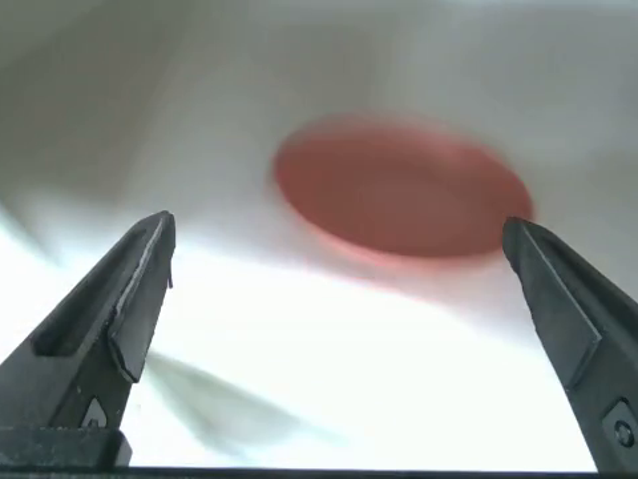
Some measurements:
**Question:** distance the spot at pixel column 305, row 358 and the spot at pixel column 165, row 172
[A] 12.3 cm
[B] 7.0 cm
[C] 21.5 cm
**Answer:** [C] 21.5 cm

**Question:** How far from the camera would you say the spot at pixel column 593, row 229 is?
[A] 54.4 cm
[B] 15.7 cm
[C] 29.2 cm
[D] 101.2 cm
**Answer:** [C] 29.2 cm

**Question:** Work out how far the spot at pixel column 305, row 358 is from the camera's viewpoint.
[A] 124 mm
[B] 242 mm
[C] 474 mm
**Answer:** [B] 242 mm

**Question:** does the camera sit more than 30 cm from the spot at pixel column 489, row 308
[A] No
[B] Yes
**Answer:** [A] No

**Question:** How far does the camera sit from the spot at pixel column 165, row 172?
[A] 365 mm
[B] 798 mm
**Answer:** [A] 365 mm

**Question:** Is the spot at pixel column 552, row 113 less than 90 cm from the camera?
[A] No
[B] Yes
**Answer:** [B] Yes

